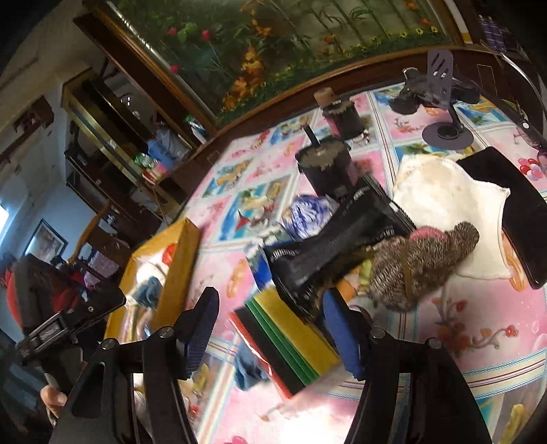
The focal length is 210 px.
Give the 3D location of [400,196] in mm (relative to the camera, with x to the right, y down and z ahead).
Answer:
(117, -36, 160)

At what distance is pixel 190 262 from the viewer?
34.5 centimetres

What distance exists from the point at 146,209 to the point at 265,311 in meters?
3.814

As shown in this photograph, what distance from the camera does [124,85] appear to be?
263.6 centimetres

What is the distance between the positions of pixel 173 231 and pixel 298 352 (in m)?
0.368

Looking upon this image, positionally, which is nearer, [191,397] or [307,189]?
[191,397]

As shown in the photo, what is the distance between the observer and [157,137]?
4.936ft

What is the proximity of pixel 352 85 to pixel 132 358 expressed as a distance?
1.297 metres

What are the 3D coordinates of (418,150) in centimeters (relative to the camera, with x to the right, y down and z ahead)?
(19.5, -11.3, 20.8)

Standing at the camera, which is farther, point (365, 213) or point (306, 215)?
point (306, 215)

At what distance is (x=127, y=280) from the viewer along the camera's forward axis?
0.422 meters

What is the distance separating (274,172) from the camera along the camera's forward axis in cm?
38.6

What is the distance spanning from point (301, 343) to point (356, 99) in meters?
0.535

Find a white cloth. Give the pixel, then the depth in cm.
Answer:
(441, 195), 12.7 cm

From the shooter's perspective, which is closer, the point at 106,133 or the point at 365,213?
the point at 365,213

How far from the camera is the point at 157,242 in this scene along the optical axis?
0.432 m

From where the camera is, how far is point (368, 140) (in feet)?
0.926

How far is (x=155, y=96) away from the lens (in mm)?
1229
